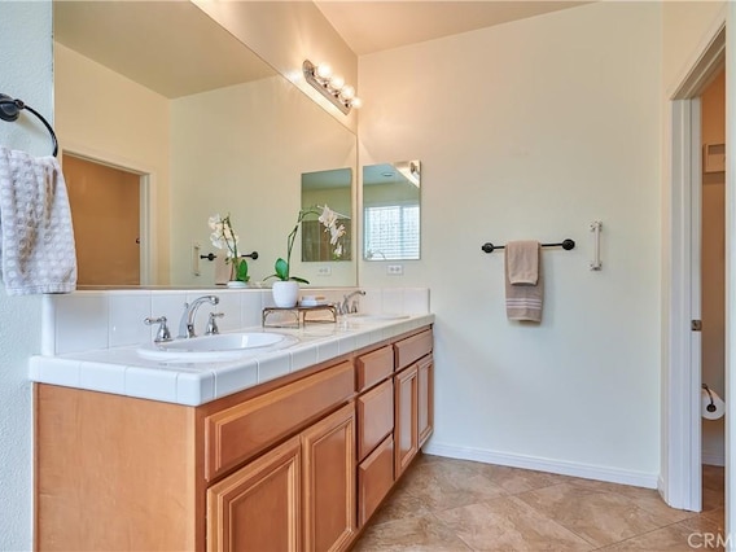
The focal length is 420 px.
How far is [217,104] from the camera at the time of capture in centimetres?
165

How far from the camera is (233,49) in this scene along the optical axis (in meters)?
1.69

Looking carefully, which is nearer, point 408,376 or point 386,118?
point 408,376

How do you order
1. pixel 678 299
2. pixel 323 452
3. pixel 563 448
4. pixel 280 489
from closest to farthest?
pixel 280 489 < pixel 323 452 < pixel 678 299 < pixel 563 448

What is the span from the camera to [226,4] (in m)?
1.63

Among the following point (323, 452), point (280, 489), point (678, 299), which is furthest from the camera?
point (678, 299)

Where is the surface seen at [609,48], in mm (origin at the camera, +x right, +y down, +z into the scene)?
(1245, -1175, 2203)

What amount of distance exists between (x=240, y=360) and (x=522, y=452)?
1.99 m

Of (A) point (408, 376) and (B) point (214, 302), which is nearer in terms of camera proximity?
(B) point (214, 302)

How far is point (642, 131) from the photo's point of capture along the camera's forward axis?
2139 mm

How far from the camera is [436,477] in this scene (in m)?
2.23

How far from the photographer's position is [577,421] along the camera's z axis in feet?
7.41

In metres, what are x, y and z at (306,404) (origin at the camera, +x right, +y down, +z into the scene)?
(-0.17, 0.36, 1.15)

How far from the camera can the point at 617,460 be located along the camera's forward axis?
7.20 ft

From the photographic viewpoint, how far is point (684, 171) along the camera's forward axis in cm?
191

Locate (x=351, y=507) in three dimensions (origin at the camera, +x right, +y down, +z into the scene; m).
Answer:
(-0.06, 0.80, 1.44)

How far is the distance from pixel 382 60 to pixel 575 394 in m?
2.29

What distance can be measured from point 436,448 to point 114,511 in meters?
1.95

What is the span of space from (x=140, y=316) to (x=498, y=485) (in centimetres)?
188

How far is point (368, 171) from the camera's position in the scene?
2.70 meters

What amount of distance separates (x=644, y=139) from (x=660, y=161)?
14cm

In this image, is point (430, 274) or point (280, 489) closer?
point (280, 489)

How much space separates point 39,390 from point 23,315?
0.19 meters
